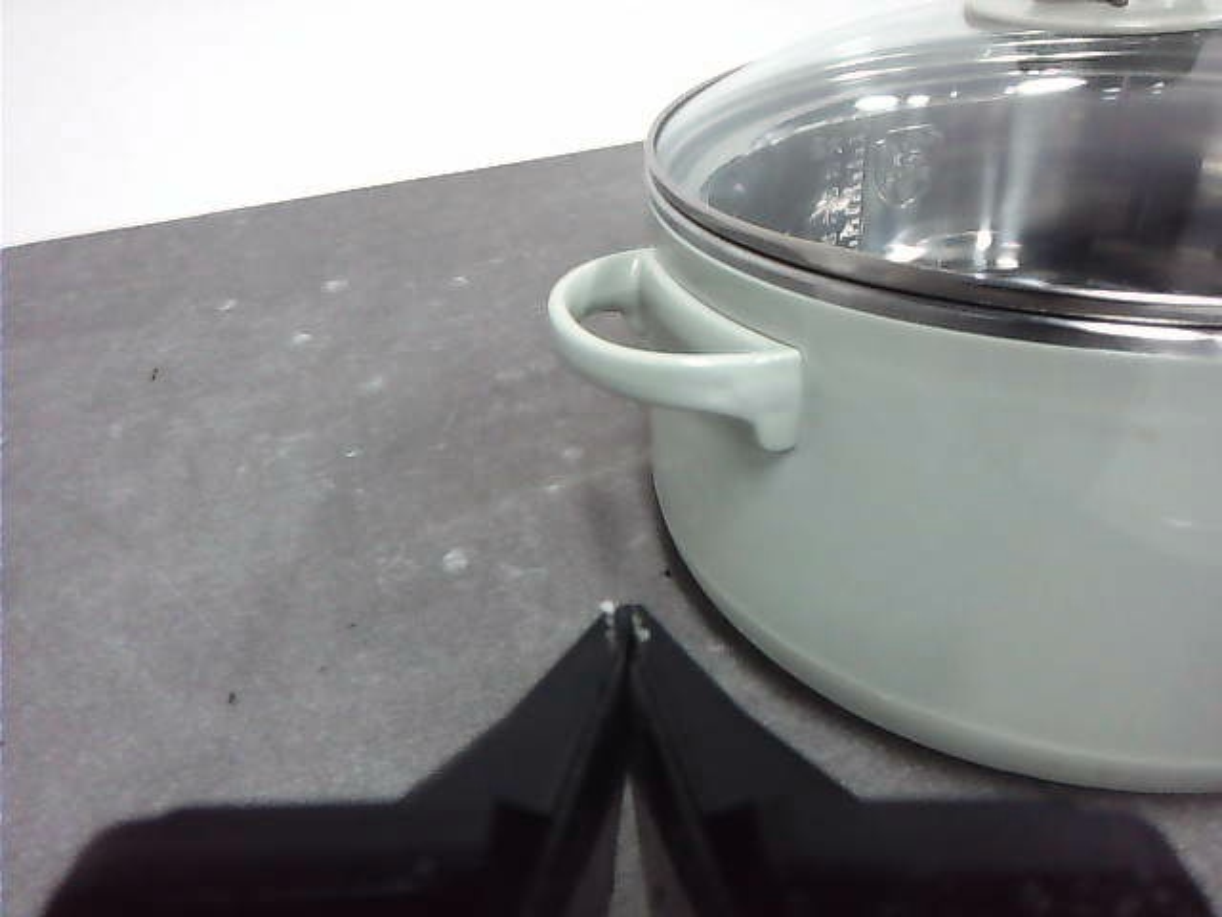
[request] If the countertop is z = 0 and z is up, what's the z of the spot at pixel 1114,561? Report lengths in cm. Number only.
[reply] 9.3
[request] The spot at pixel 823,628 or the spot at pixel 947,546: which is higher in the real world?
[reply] spot at pixel 947,546
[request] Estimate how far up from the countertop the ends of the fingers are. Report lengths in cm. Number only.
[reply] 11.5
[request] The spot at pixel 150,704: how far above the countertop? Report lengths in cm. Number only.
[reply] 0.0
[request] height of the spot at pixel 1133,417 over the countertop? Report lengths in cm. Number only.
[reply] 12.5
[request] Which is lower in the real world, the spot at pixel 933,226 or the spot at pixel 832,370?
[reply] spot at pixel 933,226
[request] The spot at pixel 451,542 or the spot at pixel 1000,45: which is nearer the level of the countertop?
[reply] spot at pixel 451,542
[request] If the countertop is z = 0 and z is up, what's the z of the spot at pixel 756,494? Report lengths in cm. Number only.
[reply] 7.9
